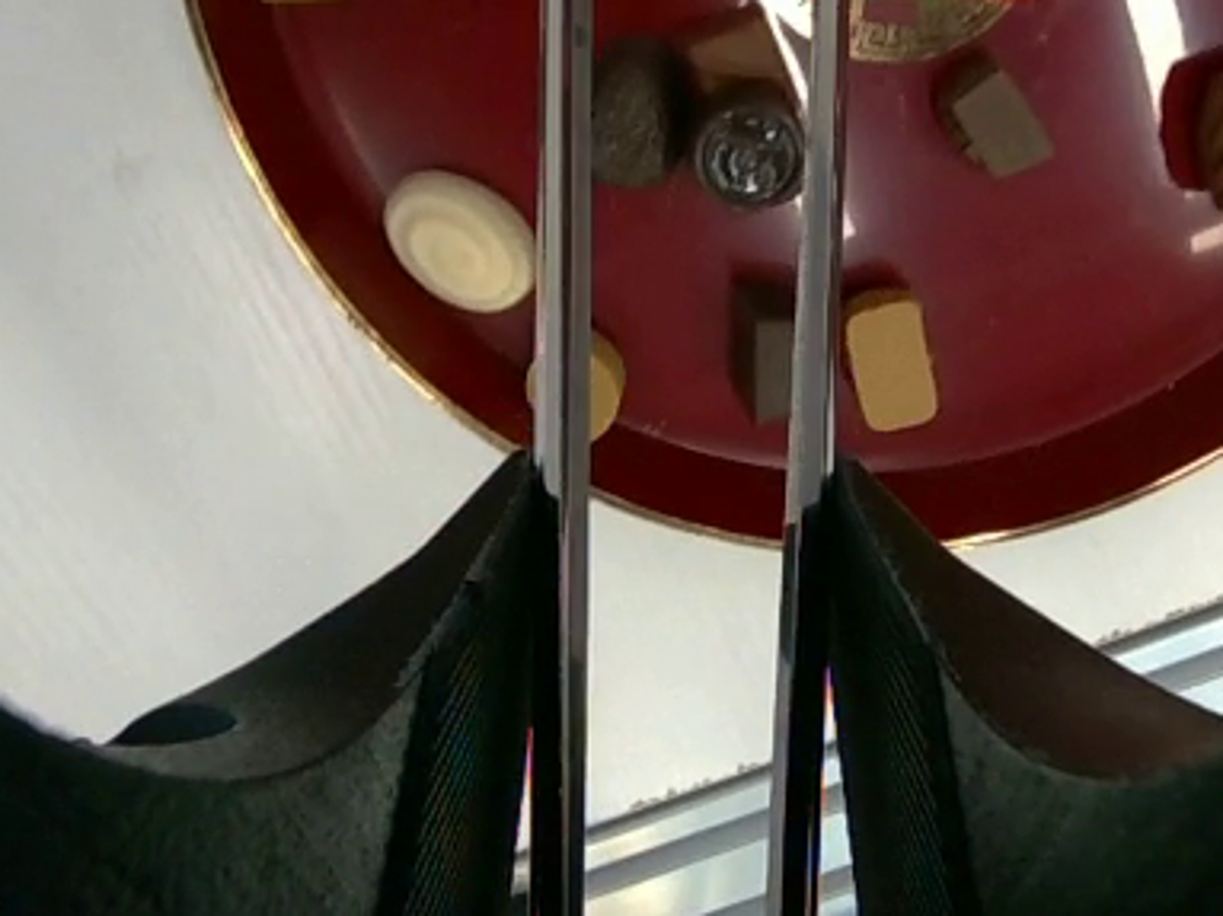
For someone looking through this camera's viewfinder, is the red plate at pixel <375, 43> on their left or right?
Answer: left
Is the right half of the image free of the part of the red plate at pixel <375, 43>?
Answer: yes
